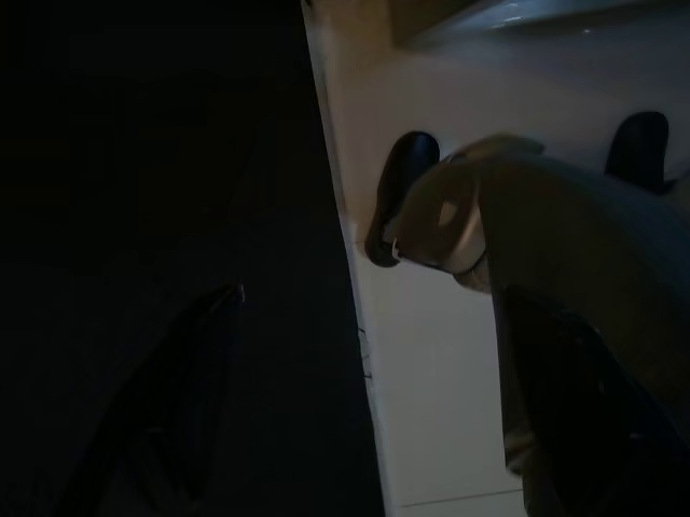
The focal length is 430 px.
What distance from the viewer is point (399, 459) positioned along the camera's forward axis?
73.2 cm

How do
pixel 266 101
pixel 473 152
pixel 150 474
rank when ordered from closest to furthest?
pixel 150 474 < pixel 473 152 < pixel 266 101

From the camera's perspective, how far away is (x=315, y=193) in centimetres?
58.1

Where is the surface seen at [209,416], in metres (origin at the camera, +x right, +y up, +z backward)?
(-0.026, -0.030, -0.083)

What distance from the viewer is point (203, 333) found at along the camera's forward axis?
0.273 feet

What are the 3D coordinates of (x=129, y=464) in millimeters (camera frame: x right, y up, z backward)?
(-31, -30, -61)

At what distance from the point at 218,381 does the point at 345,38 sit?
548 millimetres

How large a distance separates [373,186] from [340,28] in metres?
0.209

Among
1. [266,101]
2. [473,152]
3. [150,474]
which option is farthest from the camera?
[266,101]

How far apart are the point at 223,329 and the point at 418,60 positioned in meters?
0.548

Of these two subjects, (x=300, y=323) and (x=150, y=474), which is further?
(x=300, y=323)

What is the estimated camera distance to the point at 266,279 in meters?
0.616

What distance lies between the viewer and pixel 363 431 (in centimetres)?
70.3

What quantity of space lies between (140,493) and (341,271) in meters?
0.554

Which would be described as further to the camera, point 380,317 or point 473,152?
point 380,317

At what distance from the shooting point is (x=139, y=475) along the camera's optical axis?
0.063 metres

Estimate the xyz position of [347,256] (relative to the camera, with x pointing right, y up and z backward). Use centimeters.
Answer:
(0.4, 0.3, -60.5)

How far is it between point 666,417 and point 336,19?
574 mm

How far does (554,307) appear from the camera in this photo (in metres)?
0.090

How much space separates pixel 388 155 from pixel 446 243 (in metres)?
0.343

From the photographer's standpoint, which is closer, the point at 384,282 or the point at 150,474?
the point at 150,474

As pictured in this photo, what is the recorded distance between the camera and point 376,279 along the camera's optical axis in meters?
0.614

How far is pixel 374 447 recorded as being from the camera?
713 mm
